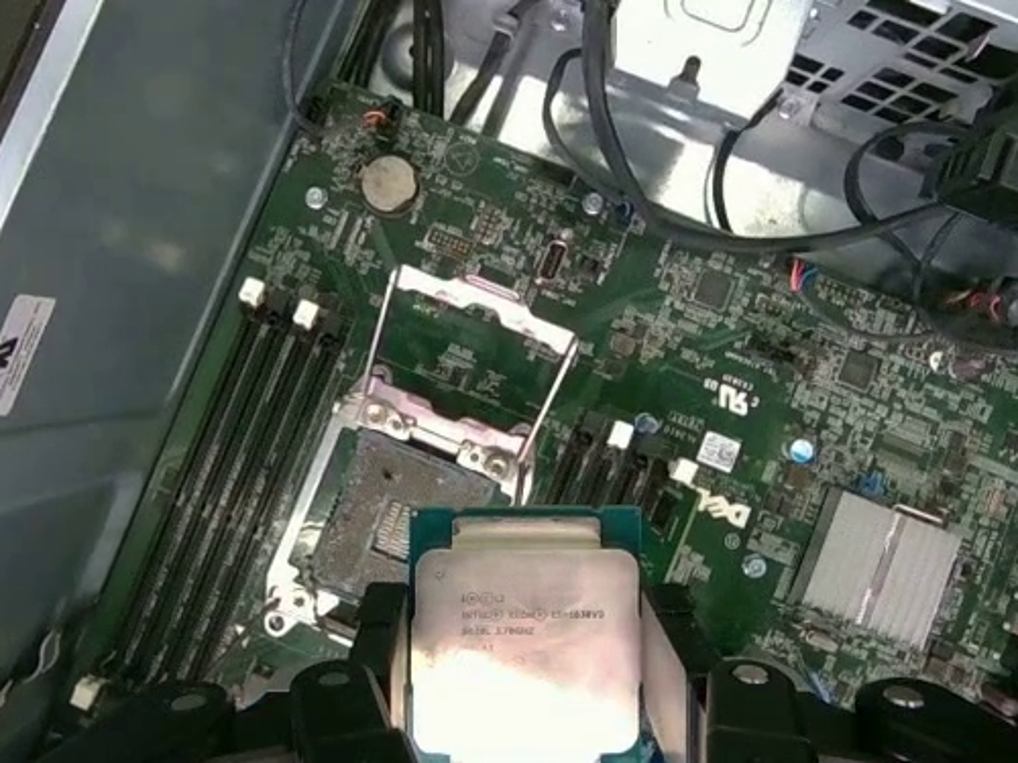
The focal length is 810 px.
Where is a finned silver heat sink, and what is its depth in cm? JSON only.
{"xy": [876, 568], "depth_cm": 27.3}
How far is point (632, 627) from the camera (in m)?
0.153
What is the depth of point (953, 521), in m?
0.283
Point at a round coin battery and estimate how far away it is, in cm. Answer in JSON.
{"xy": [385, 180], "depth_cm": 29.0}
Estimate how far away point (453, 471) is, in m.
0.283
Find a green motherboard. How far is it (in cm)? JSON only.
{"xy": [750, 357], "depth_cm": 28.9}
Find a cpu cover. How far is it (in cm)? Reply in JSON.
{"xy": [475, 350], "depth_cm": 29.0}
